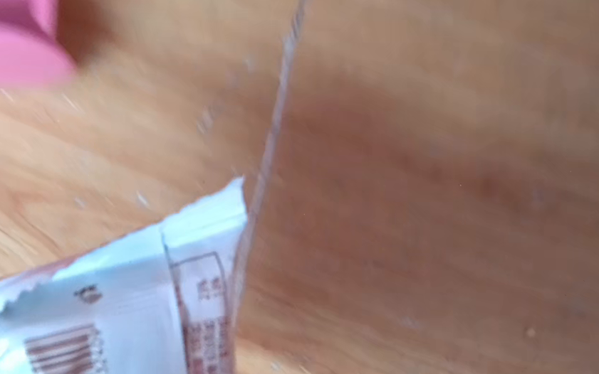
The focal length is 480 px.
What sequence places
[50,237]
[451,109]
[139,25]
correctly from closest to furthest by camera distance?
[50,237] < [139,25] < [451,109]

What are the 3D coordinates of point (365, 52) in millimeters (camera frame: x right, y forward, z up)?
(21, 197, 45)

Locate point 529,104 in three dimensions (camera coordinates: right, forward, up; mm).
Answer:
(75, 207, 26)

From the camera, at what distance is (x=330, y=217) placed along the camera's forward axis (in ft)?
0.605

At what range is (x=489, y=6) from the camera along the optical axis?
210 millimetres

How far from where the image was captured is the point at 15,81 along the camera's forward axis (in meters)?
0.161

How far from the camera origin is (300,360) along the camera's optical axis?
174 mm

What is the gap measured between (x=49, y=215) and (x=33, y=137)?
0.029m

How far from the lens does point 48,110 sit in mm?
167

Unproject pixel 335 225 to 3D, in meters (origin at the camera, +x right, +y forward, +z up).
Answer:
(0.011, 0.184, -0.013)

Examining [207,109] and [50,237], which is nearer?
[50,237]

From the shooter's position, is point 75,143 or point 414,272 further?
point 414,272

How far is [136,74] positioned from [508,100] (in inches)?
5.28

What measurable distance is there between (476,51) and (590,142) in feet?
0.158

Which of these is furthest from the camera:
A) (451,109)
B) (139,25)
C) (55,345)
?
(451,109)

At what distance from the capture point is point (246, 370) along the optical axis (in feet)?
0.553

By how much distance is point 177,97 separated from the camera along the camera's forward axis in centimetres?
17.9

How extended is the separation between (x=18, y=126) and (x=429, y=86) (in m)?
0.153

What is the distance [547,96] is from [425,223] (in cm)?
6.0

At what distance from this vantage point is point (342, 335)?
17.8cm

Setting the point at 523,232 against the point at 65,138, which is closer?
the point at 65,138

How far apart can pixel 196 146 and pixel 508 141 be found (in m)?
0.110

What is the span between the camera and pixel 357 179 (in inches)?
7.44
